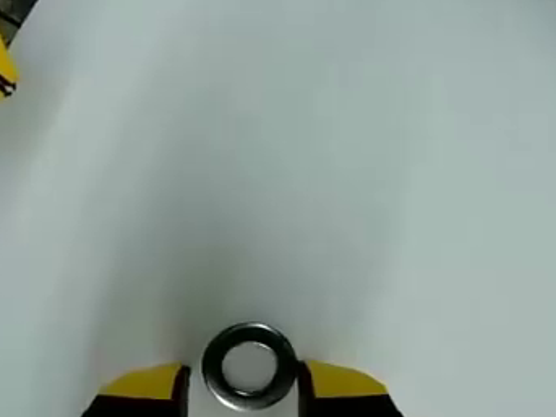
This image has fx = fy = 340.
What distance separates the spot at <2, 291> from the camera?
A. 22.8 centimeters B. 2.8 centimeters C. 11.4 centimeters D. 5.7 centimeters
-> C.
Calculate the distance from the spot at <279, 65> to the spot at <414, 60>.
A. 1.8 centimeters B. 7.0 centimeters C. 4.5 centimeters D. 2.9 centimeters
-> B.
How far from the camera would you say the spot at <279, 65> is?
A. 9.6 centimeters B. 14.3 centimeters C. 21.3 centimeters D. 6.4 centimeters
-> B.
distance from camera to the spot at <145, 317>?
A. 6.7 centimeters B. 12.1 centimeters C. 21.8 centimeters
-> B.
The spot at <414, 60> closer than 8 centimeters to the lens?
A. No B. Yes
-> A.
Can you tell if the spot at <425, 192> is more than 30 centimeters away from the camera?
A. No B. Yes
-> A.
